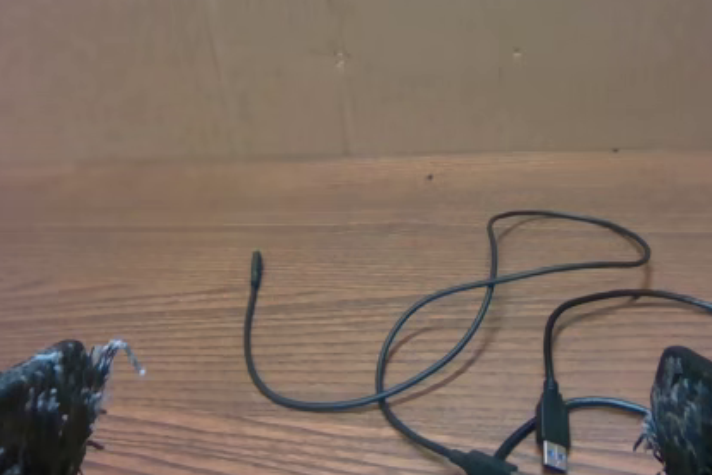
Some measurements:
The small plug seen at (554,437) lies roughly twenty-three centimetres from the fingertips.
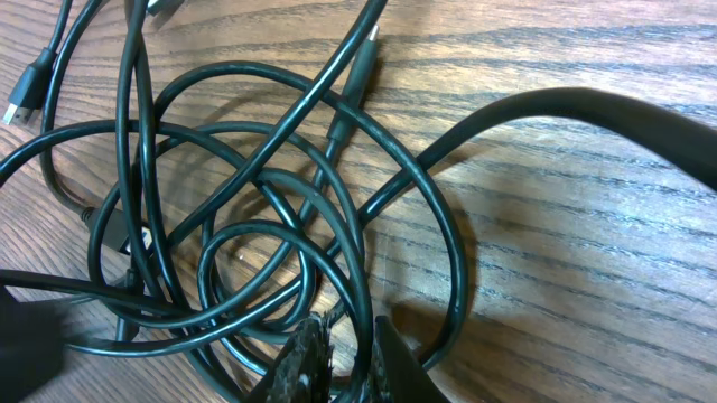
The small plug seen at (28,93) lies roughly twenty-four centimetres from the fingertips.
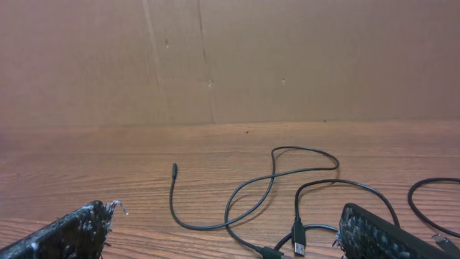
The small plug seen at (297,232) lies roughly twenty-four centimetres from the fingertips.
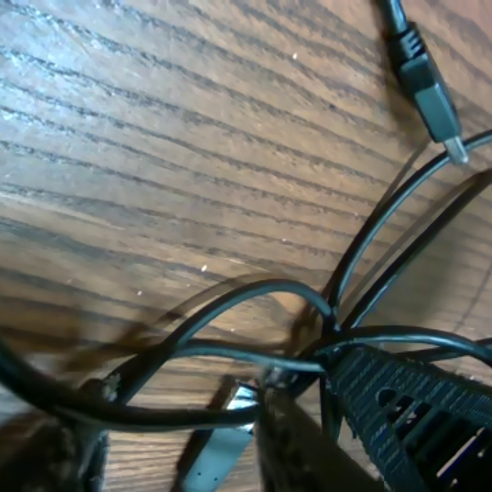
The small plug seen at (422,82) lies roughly eleven centimetres from the fingertips.
